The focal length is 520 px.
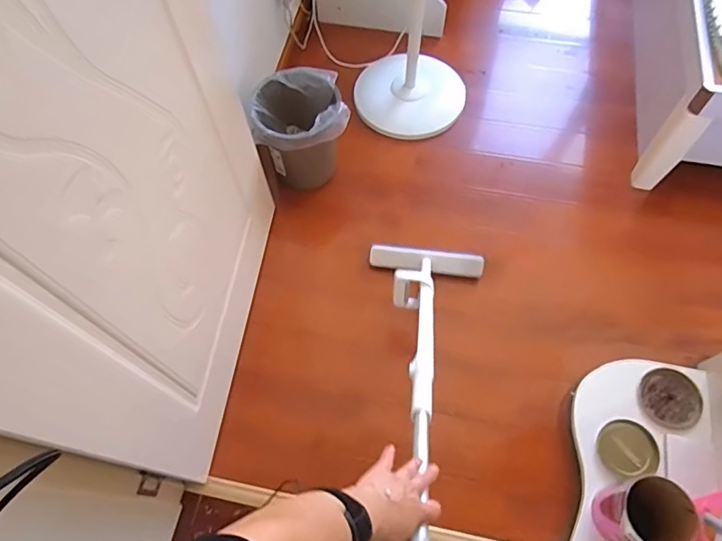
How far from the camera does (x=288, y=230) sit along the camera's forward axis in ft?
5.167

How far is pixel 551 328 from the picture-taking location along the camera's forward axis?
1370 millimetres

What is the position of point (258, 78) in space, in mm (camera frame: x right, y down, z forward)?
(-319, -597, 1614)

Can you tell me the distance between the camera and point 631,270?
139.3 centimetres

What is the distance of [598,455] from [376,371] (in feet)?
1.841

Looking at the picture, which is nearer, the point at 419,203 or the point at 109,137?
the point at 109,137

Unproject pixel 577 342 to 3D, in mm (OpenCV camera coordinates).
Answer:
(562, 186, 1342)

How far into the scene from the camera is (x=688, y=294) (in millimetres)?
1381

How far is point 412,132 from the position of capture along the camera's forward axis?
1.838 m

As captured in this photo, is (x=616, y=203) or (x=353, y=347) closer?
(x=353, y=347)

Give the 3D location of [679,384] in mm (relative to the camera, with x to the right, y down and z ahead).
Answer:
(783, 281, 1274)

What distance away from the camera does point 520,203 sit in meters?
1.611

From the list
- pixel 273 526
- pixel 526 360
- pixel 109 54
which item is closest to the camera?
pixel 273 526

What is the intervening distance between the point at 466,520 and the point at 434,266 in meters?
0.663

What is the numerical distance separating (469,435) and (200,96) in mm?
1037

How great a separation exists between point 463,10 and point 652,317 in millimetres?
1491

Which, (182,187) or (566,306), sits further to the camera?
(566,306)

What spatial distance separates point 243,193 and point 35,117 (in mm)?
716

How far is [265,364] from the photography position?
1399 millimetres

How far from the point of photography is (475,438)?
135.8 centimetres

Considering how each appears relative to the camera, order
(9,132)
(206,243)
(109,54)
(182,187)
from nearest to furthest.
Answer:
1. (9,132)
2. (109,54)
3. (182,187)
4. (206,243)

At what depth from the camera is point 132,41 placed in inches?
29.43

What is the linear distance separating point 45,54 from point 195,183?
0.434 m
